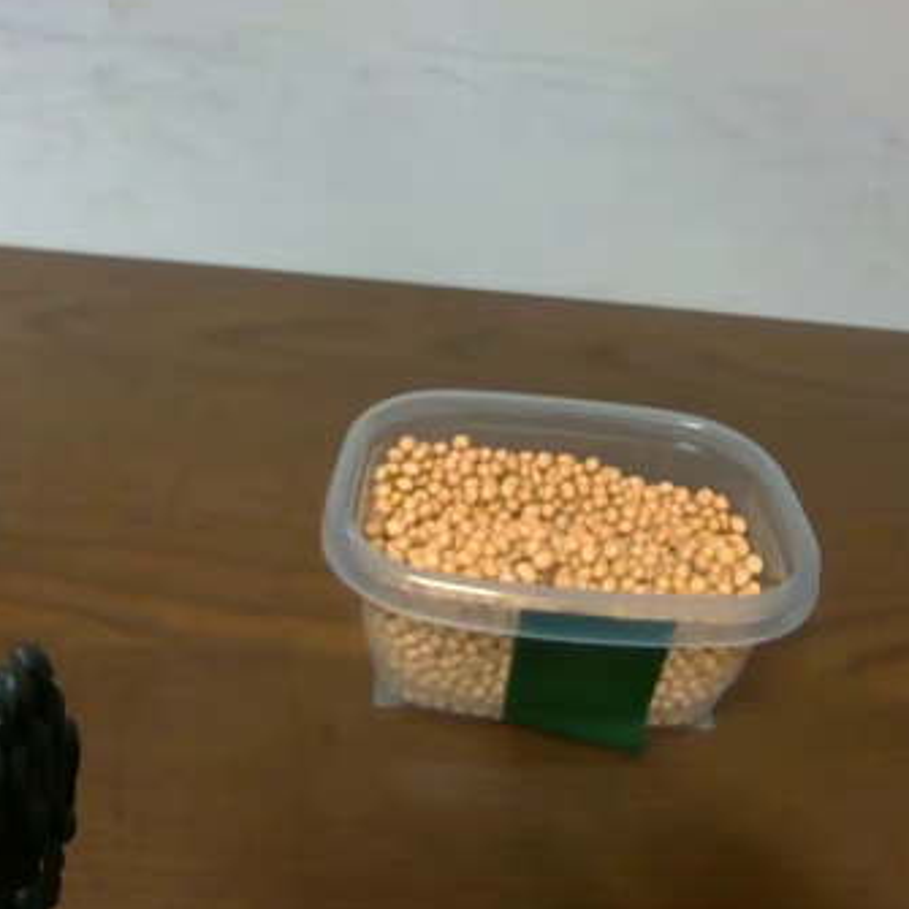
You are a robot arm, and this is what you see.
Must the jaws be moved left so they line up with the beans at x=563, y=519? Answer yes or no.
No
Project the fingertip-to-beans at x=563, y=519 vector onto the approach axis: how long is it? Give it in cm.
19.4
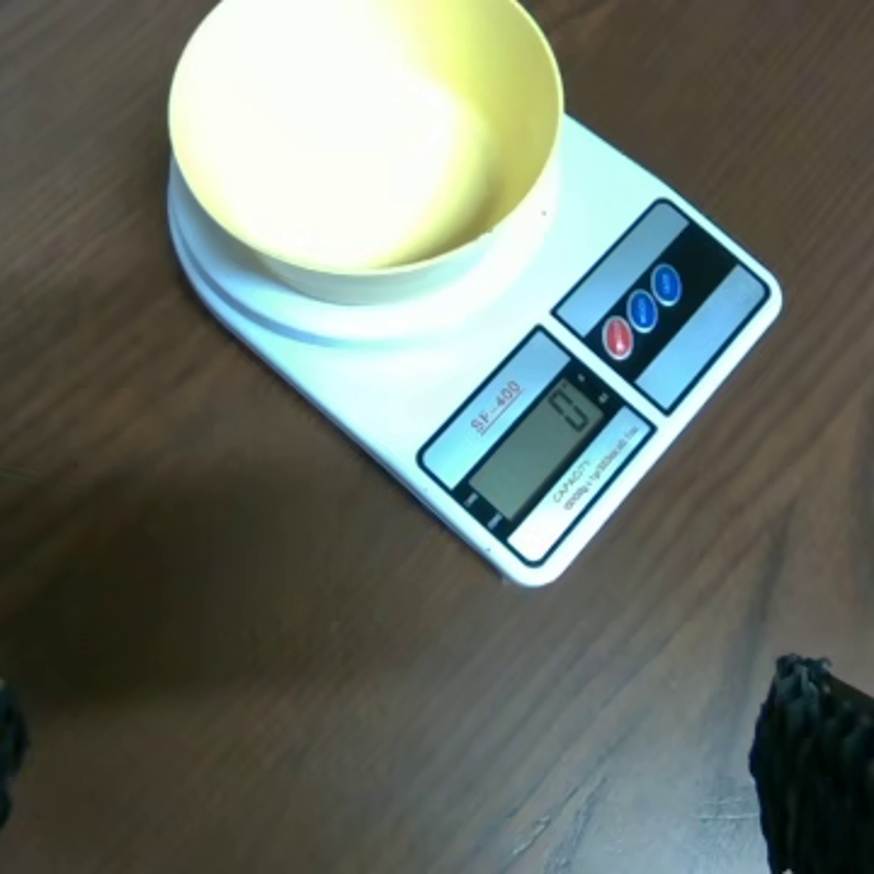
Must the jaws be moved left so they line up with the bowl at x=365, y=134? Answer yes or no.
Yes
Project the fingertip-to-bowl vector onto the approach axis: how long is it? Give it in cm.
22.8
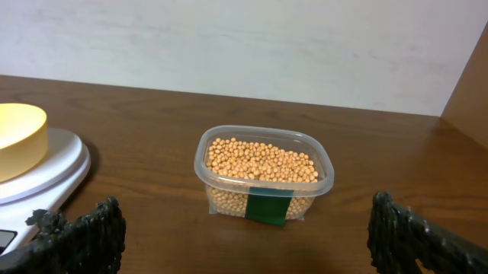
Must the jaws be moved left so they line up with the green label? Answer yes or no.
No
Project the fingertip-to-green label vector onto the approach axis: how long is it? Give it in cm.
14.7
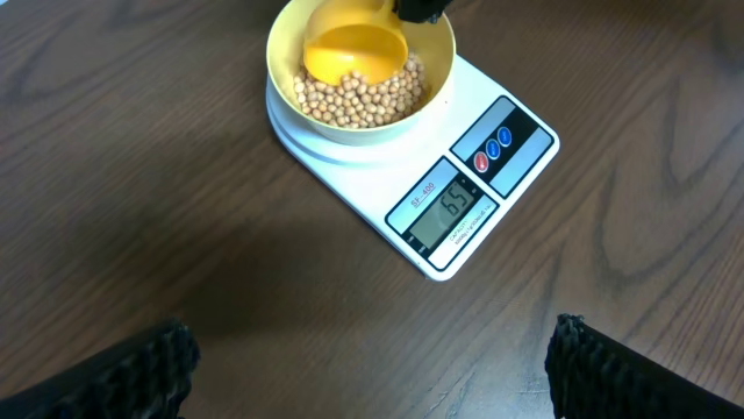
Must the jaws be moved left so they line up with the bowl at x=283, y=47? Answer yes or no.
Yes
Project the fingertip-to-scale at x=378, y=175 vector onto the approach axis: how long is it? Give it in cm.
18.5
